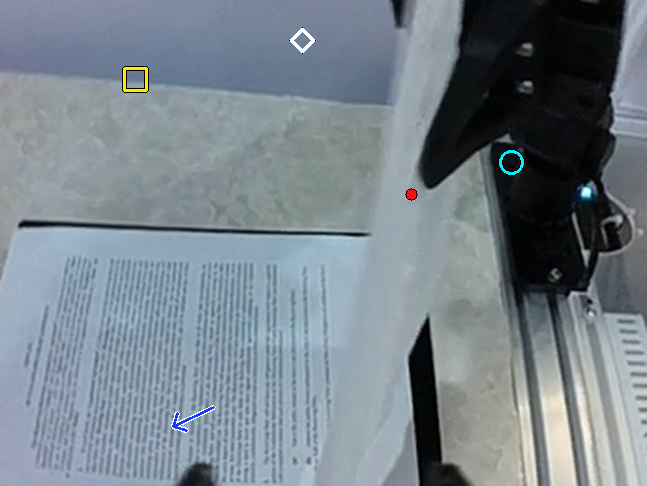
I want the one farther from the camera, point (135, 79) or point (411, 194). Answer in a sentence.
Between point (135, 79) and point (411, 194), the more distant from the lens is point (135, 79).
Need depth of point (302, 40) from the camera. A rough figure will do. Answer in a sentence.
Relative to the camera, point (302, 40) sits at a depth of 0.71 metres.
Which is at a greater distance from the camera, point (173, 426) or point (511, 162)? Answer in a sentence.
Given point (173, 426) and point (511, 162), the farther one from the lens is point (511, 162).
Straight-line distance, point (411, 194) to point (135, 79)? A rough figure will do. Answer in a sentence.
Taking depth into account, point (411, 194) and point (135, 79) are 0.64 metres apart.
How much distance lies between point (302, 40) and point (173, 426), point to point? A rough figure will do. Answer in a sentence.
The vector from point (302, 40) to point (173, 426) has a length of 0.48 metres.
